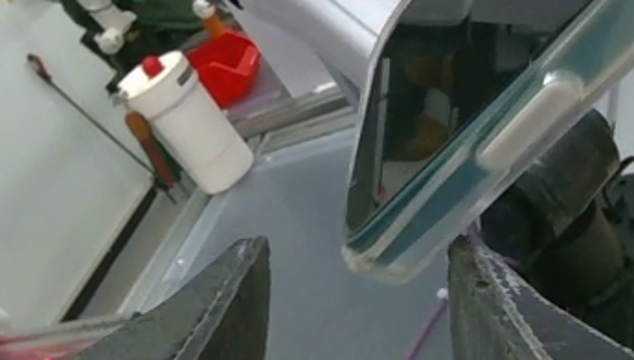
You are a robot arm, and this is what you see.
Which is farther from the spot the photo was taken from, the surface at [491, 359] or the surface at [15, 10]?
The surface at [15, 10].
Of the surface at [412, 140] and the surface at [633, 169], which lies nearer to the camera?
The surface at [412, 140].
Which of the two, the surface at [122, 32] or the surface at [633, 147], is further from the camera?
The surface at [122, 32].
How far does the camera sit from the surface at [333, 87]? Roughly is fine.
~1.14 metres.
